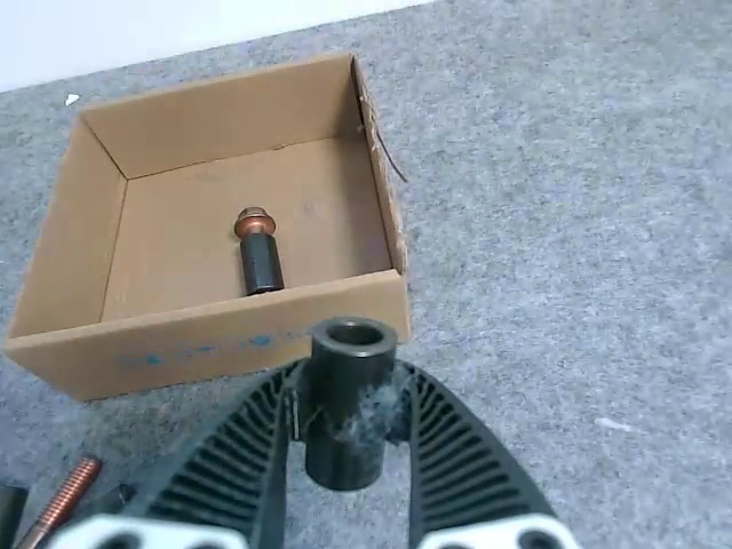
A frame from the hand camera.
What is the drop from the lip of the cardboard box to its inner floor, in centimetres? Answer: ~4.9 centimeters
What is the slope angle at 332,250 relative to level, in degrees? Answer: ~1°
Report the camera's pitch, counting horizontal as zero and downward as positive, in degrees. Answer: ~54°
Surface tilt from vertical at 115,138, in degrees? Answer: ~4°
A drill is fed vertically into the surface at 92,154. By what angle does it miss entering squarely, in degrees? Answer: ~88°
